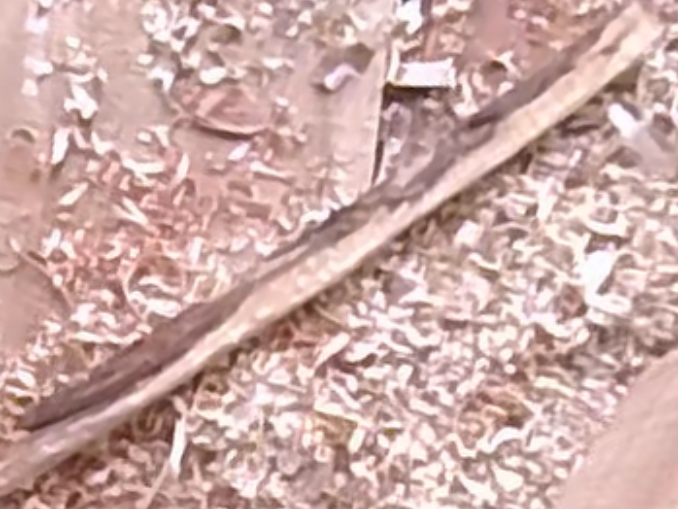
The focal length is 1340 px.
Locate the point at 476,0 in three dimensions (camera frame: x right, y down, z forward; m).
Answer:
(0.060, -0.112, 0.600)

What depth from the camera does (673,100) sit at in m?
0.59

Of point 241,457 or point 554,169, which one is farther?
point 554,169

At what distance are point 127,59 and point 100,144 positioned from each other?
0.136 feet

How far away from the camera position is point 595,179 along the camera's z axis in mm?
573

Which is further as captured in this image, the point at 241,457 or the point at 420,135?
the point at 420,135

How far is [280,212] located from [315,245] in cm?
2.7

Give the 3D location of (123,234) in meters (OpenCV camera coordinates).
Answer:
(-0.089, -0.008, 0.549)

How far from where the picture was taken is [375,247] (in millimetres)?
542

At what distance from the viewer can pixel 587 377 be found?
21.37 inches

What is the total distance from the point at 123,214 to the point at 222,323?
0.07m

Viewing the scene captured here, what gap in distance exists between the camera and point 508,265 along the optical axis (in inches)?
21.91

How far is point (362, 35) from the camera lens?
577 millimetres

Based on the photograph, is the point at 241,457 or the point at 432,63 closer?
the point at 241,457

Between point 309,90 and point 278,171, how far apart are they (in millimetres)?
40

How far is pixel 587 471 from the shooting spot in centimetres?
52.7

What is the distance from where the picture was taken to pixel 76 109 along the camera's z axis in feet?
1.85

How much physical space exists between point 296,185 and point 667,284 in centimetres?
15.7

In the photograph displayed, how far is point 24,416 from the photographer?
51.6 cm

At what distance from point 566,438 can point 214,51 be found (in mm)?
219

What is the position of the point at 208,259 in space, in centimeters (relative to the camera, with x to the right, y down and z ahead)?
(-5.4, 0.2, 54.8)
